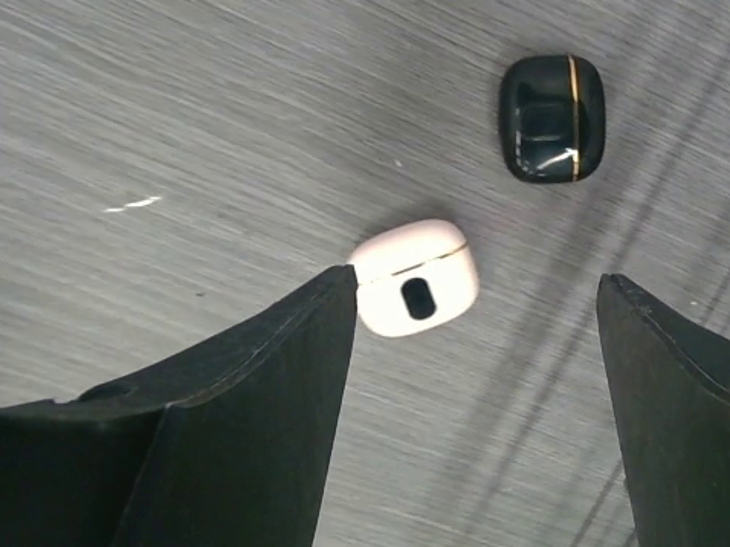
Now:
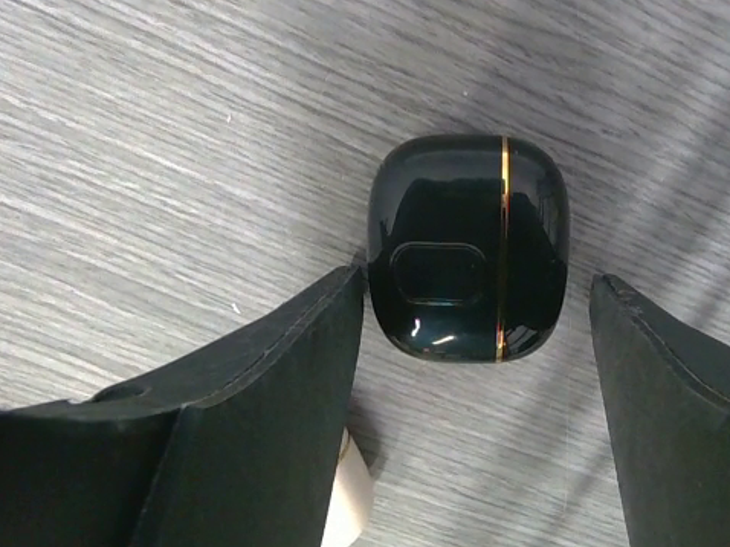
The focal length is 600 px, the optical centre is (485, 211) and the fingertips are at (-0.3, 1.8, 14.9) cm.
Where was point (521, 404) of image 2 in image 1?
[564, 227]
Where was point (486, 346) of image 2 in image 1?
[567, 168]
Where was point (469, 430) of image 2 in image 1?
[533, 246]
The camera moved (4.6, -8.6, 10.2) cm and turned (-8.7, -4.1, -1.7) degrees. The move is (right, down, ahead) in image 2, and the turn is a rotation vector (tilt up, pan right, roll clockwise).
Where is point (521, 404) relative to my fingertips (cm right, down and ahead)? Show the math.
Same point in image 1: (564, 227)
Lens distortion: small
Without the rotation = (564, 227) rotated by (8.7, 4.1, 1.7) degrees = (610, 138)
Shift in y = 138 - 404 = -266 px
Pixels from centre = 138 - 211 = -73 px
Depth = (focal length * move down - pixels from centre * move ahead) / shift = (600 * (-8.6) - (-73) * 10.2) / (-266) = (-5160 - (-744.6)) / (-266) = -4415.4 / (-266) = 16.6 cm
Right of the camera = (x - centre x) * depth / focal length = (521 - 485) * 16.6 / 600 = 1.0 cm
Down from the camera = (y - centre y) * depth / focal length = (404 - 211) * 16.6 / 600 = 5.3 cm
From the fingertips = (right, down, depth) - fingertips = (1.0, 5.3, 16.6) - (-0.3, 1.8, 14.9) = (1.3, 3.5, 1.7) cm
If I closed now, would that point be between the fingertips? no
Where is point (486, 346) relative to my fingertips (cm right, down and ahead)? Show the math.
Same point in image 1: (567, 168)
Lens distortion: small
Without the rotation = (567, 168) rotated by (8.7, 4.1, 1.7) degrees = (616, 77)
Shift in y = 77 - 346 = -269 px
Pixels from centre = 77 - 211 = -134 px
Depth = (focal length * move down - pixels from centre * move ahead) / shift = (600 * (-8.6) - (-134) * 10.2) / (-269) = (-5160 - (-1366.8)) / (-269) = -3793.2 / (-269) = 14.1 cm
Right of the camera = (x - centre x) * depth / focal length = (486 - 485) * 14.1 / 600 = 0.0 cm
Down from the camera = (y - centre y) * depth / focal length = (346 - 211) * 14.1 / 600 = 3.2 cm
From the fingertips = (right, down, depth) - fingertips = (0.0, 3.2, 14.1) - (-0.3, 1.8, 14.9) = (0.3, 1.4, -0.8) cm
If I closed now, would that point be between the fingertips? yes
